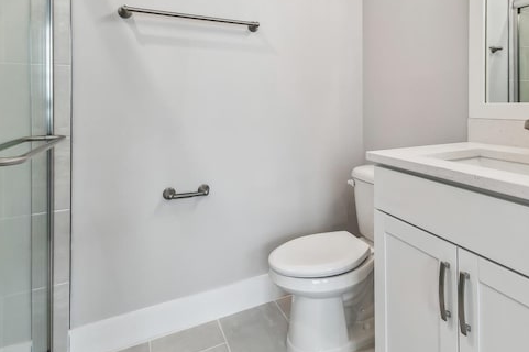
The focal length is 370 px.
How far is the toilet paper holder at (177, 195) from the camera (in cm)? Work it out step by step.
Opposite edges: (162, 194), (209, 189)
True size: about 21.5 cm
Apparent size = sqrt((209 - 162)^2 + (194 - 189)^2) = 47 px
Distance = focal length * true size / apparent size = 370 * 21.5 / 47 = 169.3 cm
